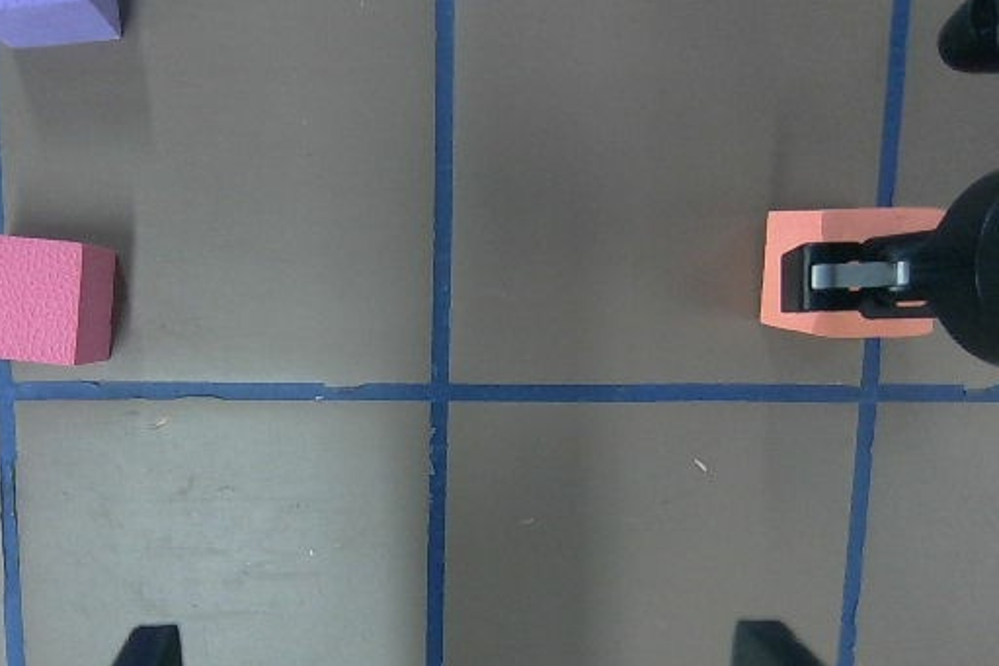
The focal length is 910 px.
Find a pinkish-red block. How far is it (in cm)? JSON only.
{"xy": [34, 299], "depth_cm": 43.8}
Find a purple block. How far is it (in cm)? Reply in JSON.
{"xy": [34, 0], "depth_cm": 41.5}
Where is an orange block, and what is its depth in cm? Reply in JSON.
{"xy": [793, 227], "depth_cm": 46.4}
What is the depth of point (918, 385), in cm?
51.1
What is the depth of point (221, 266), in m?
0.49
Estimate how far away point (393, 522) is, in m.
0.52
